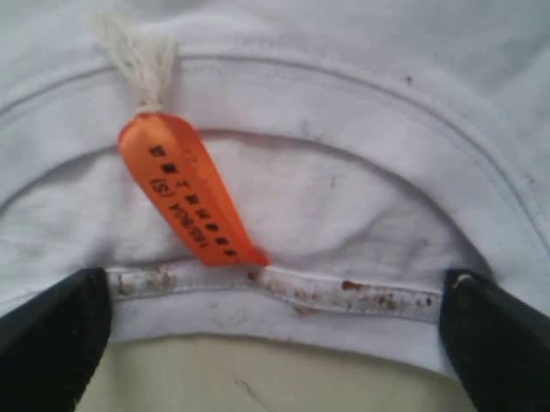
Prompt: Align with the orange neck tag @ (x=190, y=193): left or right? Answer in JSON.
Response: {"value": "left"}

